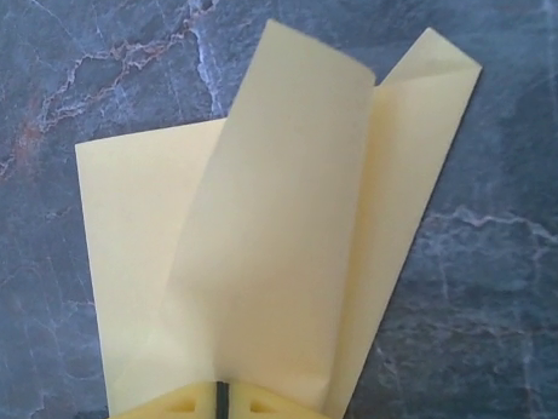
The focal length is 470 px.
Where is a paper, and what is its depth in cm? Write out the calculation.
Location: (248, 240)
Edge pixels: (272, 389), (280, 25)
Size in pixels = sqrt((280 - 272)**2 + (389 - 25)**2) = 364 px
Actual size ~ 6.3 cm
Distance from the camera = focal length * actual size / size in pixels = 470 * 6.3 / 364 = 8.1 cm
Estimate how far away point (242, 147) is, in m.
0.08
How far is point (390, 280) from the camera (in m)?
0.07
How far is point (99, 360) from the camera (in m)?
0.12
